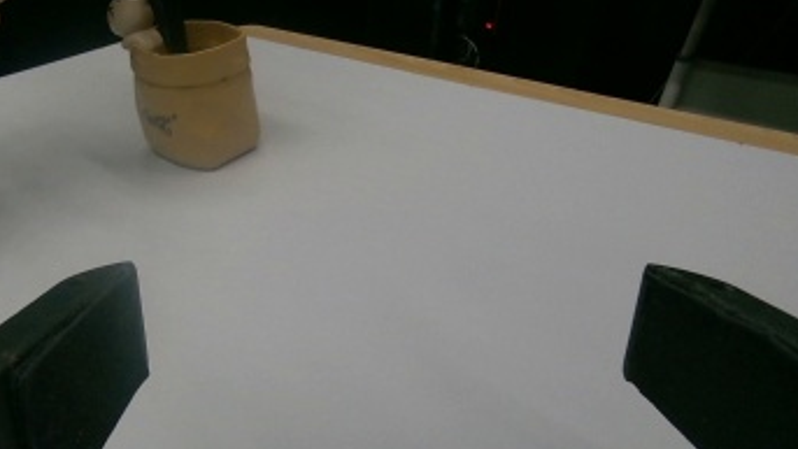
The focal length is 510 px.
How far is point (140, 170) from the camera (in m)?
0.342
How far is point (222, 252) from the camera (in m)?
0.269
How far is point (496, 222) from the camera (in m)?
0.283
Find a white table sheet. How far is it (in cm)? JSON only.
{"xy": [389, 271], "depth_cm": 25.3}
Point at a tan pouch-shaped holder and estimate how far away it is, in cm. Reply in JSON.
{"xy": [194, 87], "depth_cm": 30.5}
